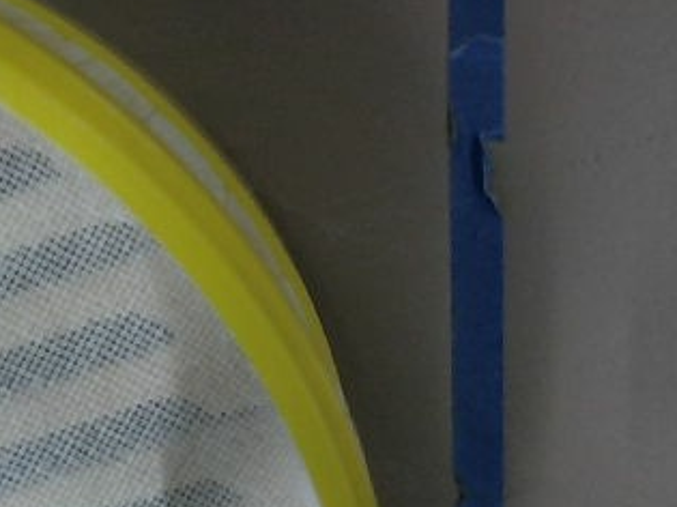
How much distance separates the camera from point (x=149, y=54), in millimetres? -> Somewhere near 175 millimetres.
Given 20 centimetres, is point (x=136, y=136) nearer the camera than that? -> yes
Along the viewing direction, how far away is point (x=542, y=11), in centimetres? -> 18.1 centimetres.
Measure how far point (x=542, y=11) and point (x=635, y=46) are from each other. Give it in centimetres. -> I get 1.8 centimetres.
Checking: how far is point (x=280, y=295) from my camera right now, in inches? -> 5.0 inches or so.
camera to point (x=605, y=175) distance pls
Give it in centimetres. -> It's 18.9 centimetres away.
